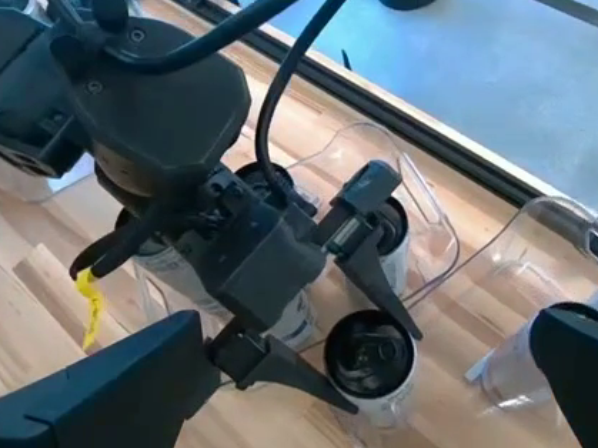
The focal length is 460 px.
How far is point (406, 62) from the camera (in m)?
1.659
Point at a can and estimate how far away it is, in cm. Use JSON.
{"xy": [368, 350], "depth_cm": 27.8}
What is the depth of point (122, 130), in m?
0.174
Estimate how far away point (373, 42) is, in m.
1.712
